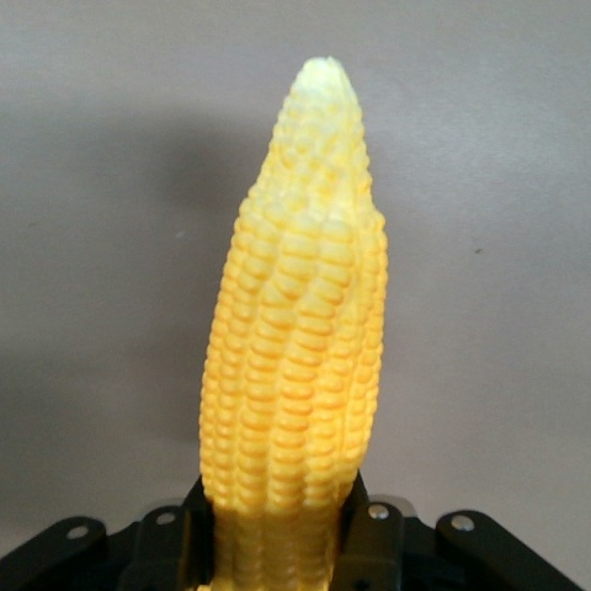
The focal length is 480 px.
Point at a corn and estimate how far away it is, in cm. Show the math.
Position in the image: (289, 393)
Opposite edges: (215, 319), (381, 332)
Size in the image = sqrt((381 - 215)^2 + (332 - 319)^2) = 167 px
Actual size ≈ 4.2 cm
Distance = focal length * actual size / size in the image = 480 * 4.2 / 167 = 12.1 cm
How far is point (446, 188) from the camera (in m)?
0.238
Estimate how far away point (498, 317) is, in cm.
25.7
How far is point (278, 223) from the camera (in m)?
0.109
